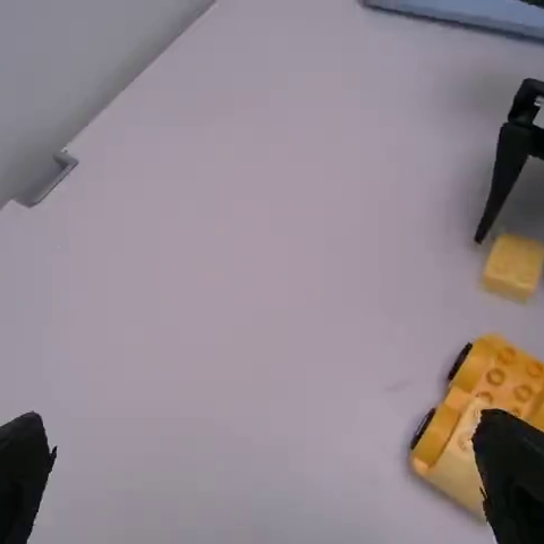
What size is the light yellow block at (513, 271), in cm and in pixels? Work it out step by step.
Physical size ≈ 4.2 cm
Endpoints: (505, 296), (524, 239)
Apparent size = √((524 − 505)² + (296 − 239)²) = 60 px
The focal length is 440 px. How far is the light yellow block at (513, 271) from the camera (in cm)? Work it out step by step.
Distance = focal length × physical size ÷ apparent size = 440 × 4.2 ÷ 60 = 30.8 cm
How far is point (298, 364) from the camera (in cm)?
29.7
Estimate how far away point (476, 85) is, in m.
0.404
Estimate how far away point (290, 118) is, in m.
0.416
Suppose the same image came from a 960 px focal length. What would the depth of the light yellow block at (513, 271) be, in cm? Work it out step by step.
Distance = focal length × physical size ÷ apparent size = 960 × 4.2 ÷ 60 = 67.2 cm
